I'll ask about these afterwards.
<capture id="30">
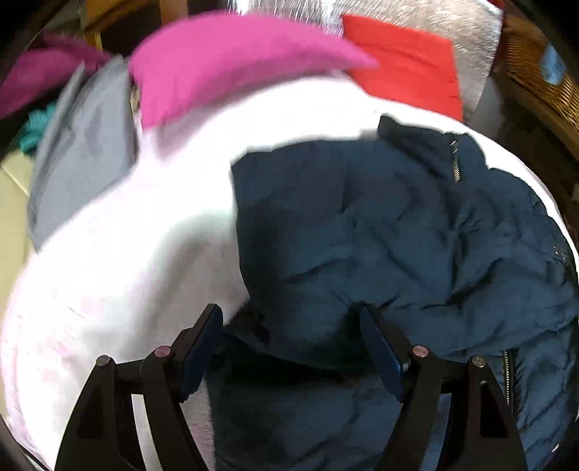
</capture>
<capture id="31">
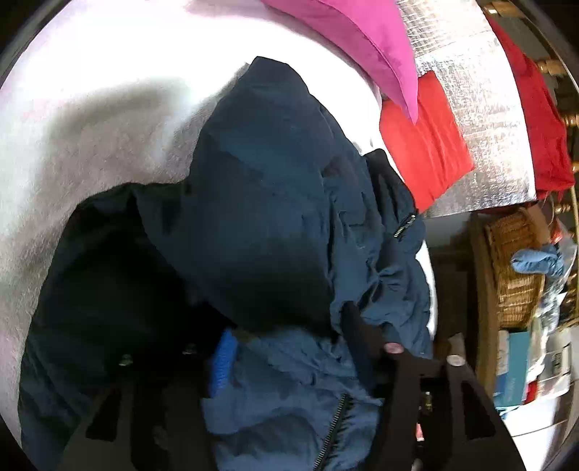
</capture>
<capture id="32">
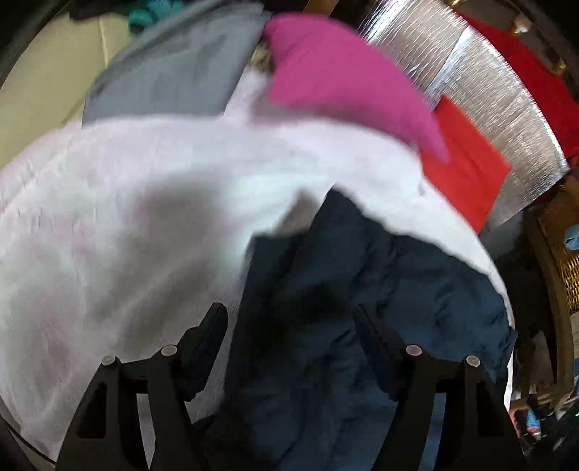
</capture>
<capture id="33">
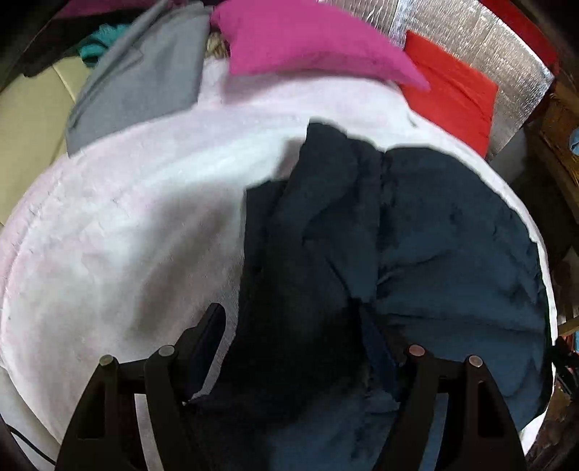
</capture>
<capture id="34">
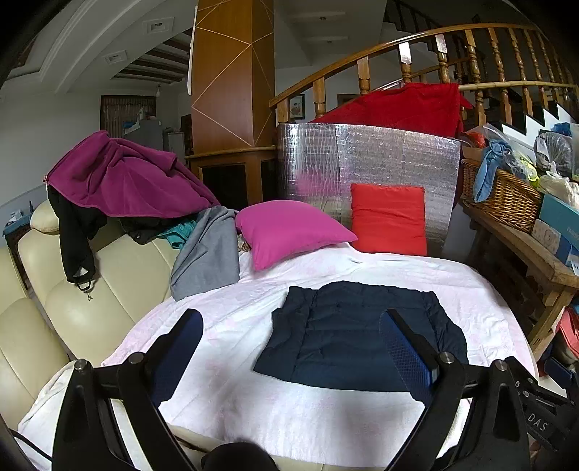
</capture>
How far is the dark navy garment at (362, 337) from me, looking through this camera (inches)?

17.2 inches

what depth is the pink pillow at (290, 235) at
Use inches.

29.5 inches

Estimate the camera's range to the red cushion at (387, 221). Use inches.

38.8 inches

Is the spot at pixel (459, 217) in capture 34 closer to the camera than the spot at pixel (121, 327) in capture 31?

no

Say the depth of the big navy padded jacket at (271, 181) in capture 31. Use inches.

4.2 inches

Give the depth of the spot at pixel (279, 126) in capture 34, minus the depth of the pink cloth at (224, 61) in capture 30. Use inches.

35.0 inches

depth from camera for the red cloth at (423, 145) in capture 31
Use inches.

19.3 inches

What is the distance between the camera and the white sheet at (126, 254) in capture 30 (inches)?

7.7 inches

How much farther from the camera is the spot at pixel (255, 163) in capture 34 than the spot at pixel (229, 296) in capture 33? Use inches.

33.8 inches

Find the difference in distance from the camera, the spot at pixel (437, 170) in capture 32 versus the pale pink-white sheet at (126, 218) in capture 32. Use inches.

13.9 inches

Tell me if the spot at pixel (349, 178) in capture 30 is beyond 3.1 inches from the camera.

yes

